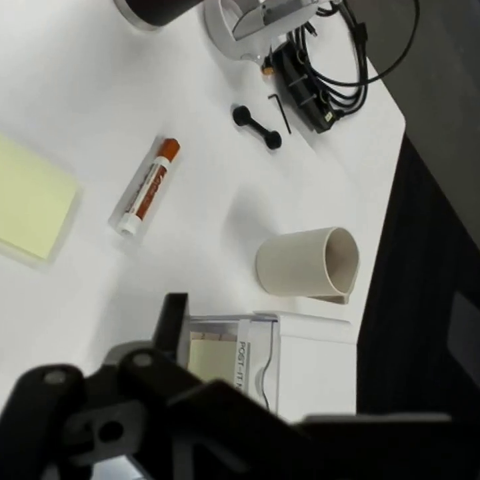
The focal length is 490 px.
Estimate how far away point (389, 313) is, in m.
2.328
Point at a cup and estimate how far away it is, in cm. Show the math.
Location: (306, 261)
Edges: (256, 255), (357, 267)
Size in the image = sqrt((357 - 256)^2 + (267 - 255)^2) = 102 px
True size: about 12.0 cm
Depth = focal length * true size / size in the image = 490 * 12.0 / 102 = 57.6 cm
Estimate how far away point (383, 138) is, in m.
0.873
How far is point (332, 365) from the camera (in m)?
0.450
